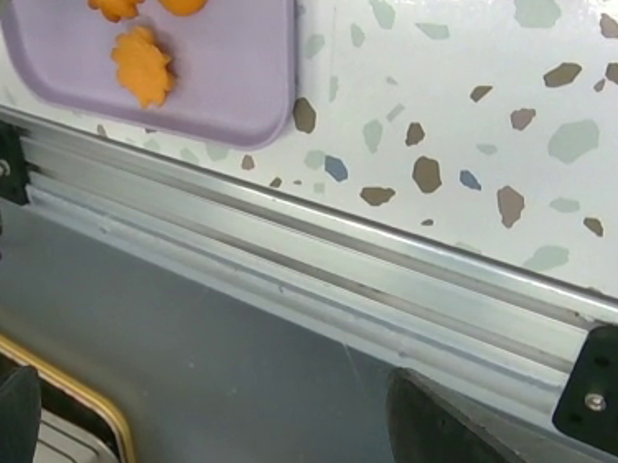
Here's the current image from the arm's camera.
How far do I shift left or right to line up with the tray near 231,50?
0.3 inches to the right
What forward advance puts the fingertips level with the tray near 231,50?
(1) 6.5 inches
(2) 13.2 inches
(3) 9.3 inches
(3) 9.3 inches
